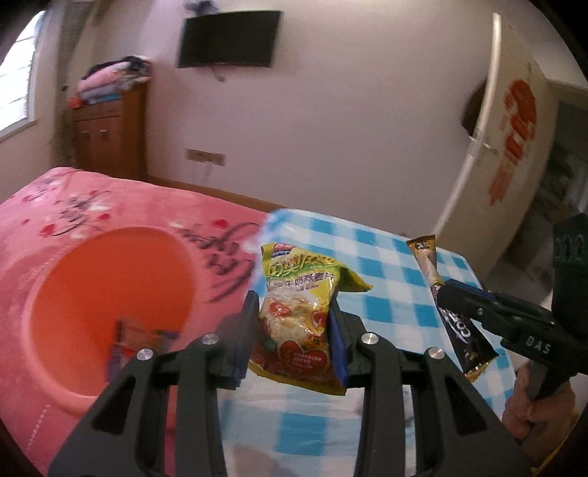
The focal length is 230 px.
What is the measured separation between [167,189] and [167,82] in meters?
1.252

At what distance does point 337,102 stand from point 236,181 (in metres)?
0.939

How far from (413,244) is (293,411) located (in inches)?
9.24

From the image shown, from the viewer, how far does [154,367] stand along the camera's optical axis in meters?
0.060

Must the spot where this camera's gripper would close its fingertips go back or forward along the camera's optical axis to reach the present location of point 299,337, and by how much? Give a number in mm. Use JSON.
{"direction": "back", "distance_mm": 38}

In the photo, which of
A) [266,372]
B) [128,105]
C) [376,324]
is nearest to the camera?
[266,372]

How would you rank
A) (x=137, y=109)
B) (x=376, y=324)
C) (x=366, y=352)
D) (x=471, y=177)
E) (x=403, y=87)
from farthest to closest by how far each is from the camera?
(x=137, y=109) > (x=403, y=87) > (x=471, y=177) > (x=376, y=324) > (x=366, y=352)

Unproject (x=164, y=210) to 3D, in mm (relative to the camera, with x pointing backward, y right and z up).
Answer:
(-643, -406, 94)

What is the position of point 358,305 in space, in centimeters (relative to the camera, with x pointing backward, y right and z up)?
(-36.9, 11.8, -11.4)

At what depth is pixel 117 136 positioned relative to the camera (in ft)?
4.079

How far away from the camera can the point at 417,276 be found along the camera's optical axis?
1.503 ft

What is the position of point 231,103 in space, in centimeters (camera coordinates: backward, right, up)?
(-131.0, -40.6, 93.8)

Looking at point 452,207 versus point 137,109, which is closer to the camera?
point 452,207

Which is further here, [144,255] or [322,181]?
[322,181]

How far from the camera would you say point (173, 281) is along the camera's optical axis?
252mm

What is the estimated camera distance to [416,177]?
136.2cm

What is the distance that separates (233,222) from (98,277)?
47.8cm

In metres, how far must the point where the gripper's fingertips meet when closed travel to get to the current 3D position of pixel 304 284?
0.021

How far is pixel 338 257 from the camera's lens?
464mm

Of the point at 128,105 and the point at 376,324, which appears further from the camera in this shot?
the point at 128,105

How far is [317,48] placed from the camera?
3.293 feet

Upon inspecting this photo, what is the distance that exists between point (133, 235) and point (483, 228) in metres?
1.761

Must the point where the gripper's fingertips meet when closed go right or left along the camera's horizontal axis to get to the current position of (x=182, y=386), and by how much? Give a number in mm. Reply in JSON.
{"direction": "left", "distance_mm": 33}

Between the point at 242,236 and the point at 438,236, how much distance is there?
113.2 centimetres

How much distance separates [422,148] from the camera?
48.50 inches

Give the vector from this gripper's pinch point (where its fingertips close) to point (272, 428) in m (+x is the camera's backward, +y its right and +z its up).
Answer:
(-0.060, -0.020, -0.182)

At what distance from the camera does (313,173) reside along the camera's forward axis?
150.6cm
